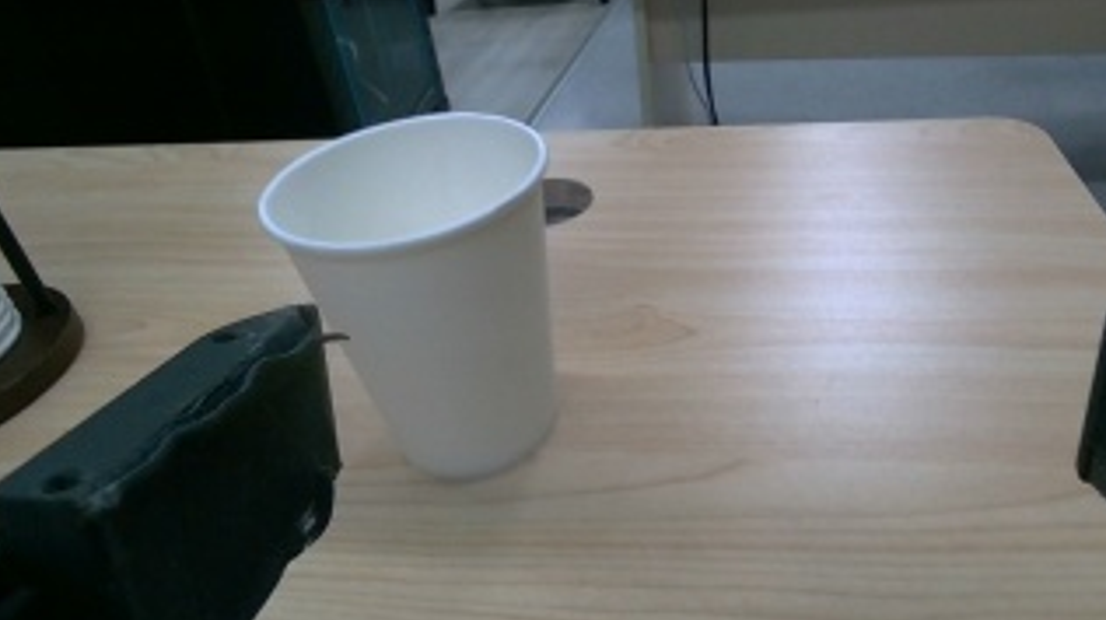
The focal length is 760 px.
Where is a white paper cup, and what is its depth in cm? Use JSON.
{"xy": [418, 288], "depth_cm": 18.2}
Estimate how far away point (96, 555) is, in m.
0.05
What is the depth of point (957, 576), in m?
0.19
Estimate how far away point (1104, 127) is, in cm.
184.2
